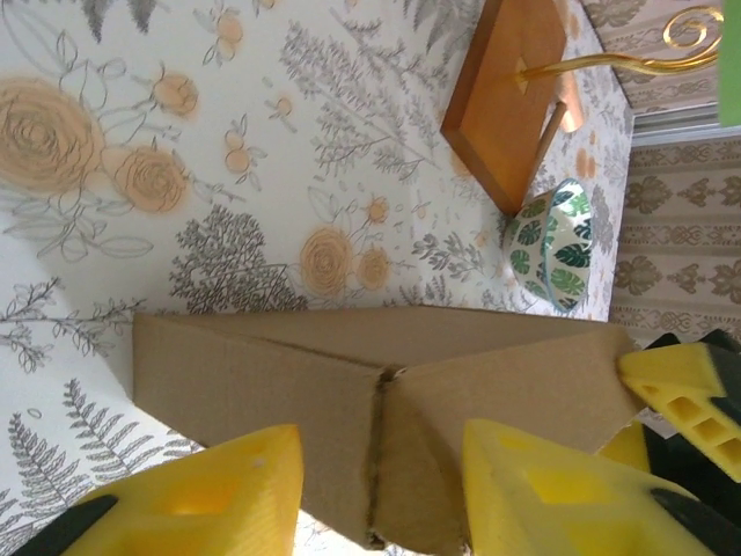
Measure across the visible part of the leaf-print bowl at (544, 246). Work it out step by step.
True size ≈ 9.2 cm
Edge pixels: (543, 298), (552, 190)
Size in pixels = √((552 - 543)² + (298 - 190)²) = 108 px
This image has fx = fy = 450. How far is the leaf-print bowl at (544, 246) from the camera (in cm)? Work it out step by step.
Depth = focal length × true size / size in pixels = 450 × 9.2 / 108 = 38.3 cm
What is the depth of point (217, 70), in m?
0.209
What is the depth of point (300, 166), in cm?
24.9
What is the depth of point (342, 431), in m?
0.107
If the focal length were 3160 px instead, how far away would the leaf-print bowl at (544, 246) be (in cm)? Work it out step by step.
Depth = focal length × true size / size in pixels = 3160 × 9.2 / 108 = 269.2 cm
